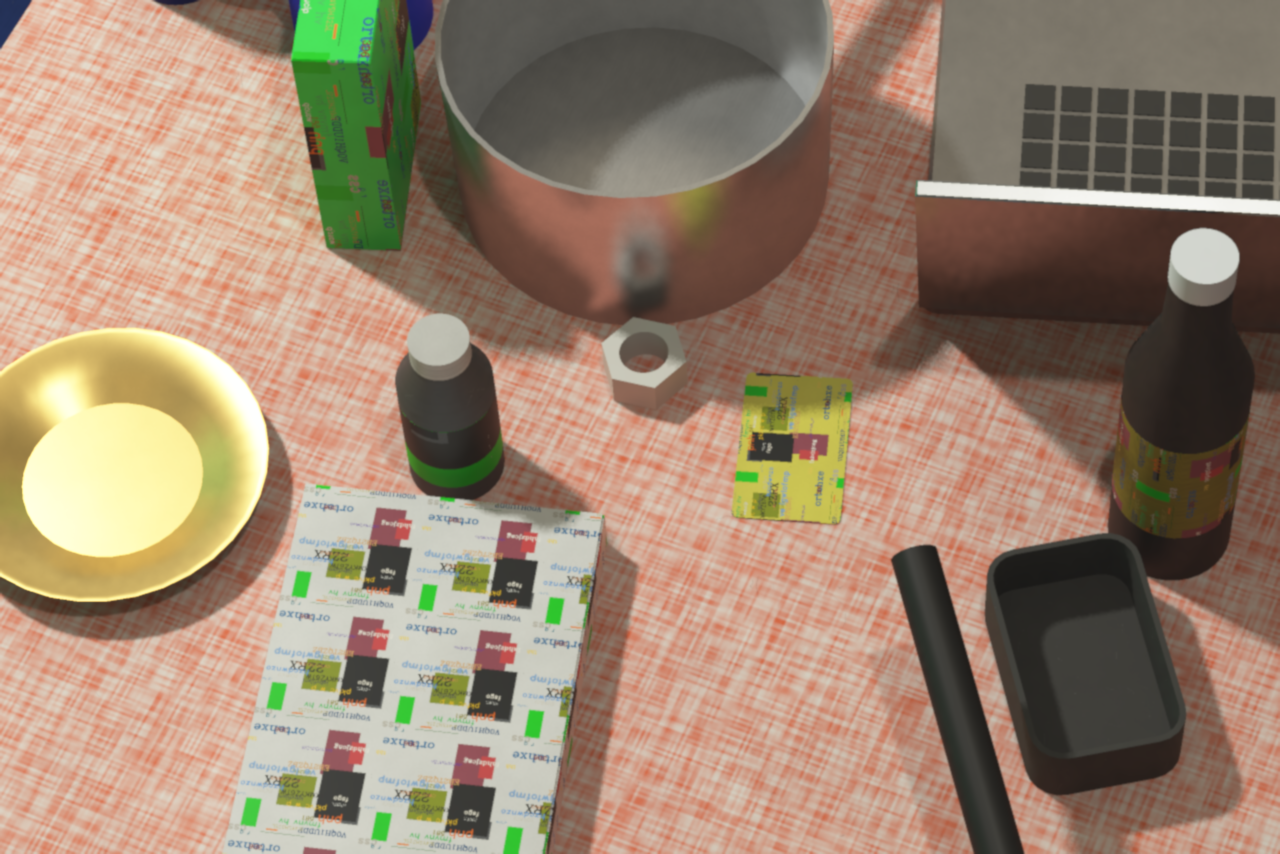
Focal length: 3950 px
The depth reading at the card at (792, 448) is 2.0 m.
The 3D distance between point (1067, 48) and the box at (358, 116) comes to 0.4 m.
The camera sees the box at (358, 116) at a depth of 2.0 m.
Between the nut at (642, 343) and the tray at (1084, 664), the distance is 0.3 m.
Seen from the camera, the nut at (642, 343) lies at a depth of 2.0 m.
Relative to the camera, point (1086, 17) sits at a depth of 2.1 m.
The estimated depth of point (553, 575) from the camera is 1.9 m.
